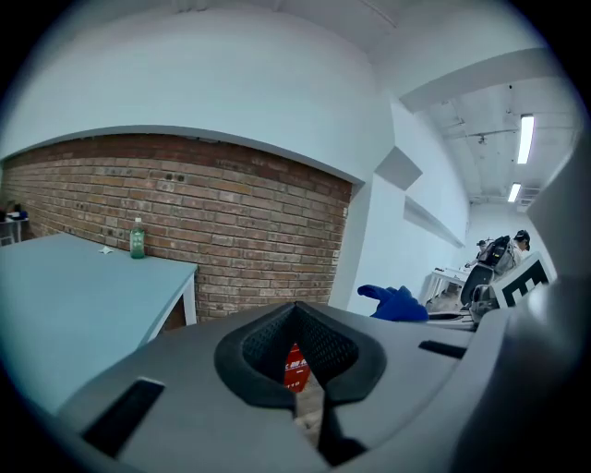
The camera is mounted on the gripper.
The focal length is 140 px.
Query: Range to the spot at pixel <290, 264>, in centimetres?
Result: 88.0 centimetres
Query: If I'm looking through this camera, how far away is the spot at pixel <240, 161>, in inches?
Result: 27.4 inches
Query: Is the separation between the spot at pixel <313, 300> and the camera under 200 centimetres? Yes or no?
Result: Yes
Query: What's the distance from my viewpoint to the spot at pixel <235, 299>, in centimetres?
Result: 78.1 centimetres
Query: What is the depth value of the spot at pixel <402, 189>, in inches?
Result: 36.3 inches
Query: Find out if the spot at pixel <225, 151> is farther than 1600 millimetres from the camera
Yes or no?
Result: No
